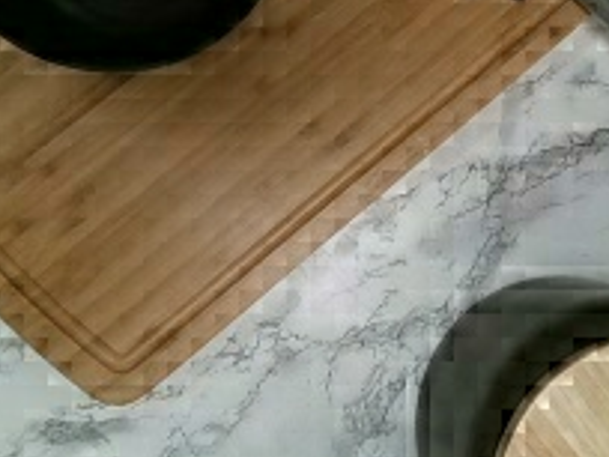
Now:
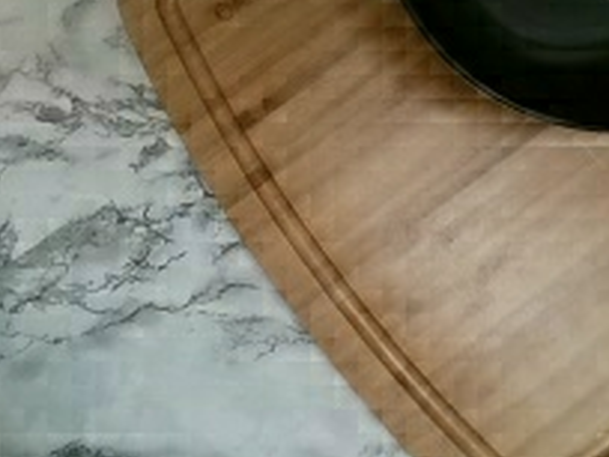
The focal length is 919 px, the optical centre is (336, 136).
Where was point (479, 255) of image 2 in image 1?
[74, 182]
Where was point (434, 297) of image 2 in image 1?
[39, 217]
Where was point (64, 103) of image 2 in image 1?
out of view
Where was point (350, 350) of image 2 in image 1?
out of view
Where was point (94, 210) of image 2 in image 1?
out of view
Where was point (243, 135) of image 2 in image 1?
out of view
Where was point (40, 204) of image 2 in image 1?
out of view
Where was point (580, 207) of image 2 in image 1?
[152, 140]
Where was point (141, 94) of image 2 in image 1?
out of view
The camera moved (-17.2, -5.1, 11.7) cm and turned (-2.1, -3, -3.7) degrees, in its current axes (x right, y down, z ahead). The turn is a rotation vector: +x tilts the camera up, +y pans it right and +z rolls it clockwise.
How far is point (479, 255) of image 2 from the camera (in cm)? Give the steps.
Same point in image 1: (74, 182)
Lens distortion: small
With the camera's turn undone = (74, 182) rotated by (2.1, 3, 3.7) degrees = (124, 133)
Parallax in x = 124 - 479 = -355 px
Pixels from centre = 124 - 336 = -212 px
Depth = (focal length · move right - pixels from centre · move ahead) / parallax = (919 · (-17.2) - (-212) · 11.7) / (-355) = (-15806.8 - (-2480.4)) / (-355) = -13326.4 / (-355) = 37.5 cm
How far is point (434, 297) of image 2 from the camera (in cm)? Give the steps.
Same point in image 1: (39, 217)
Lens distortion: small
With the camera's turn undone = (39, 217) rotated by (2.1, 3, 3.7) degrees = (88, 165)
Parallax in x = 88 - 434 = -346 px
Pixels from centre = 88 - 336 = -248 px
Depth = (focal length · move right - pixels from centre · move ahead) / parallax = (919 · (-17.2) - (-248) · 11.7) / (-346) = (-15806.8 - (-2901.6)) / (-346) = -12905.2 / (-346) = 37.3 cm
